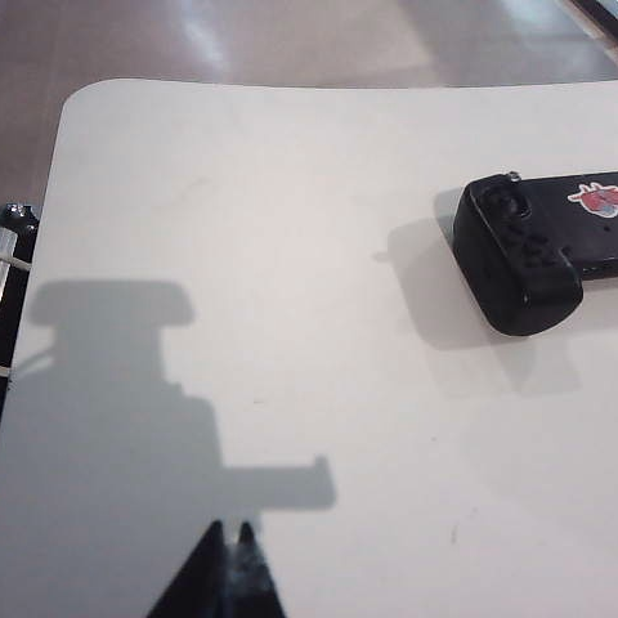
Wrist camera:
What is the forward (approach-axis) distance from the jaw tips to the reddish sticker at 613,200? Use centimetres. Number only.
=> 31.1
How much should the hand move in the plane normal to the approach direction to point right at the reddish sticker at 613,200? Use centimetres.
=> 22.2 to the right / 4.4 down
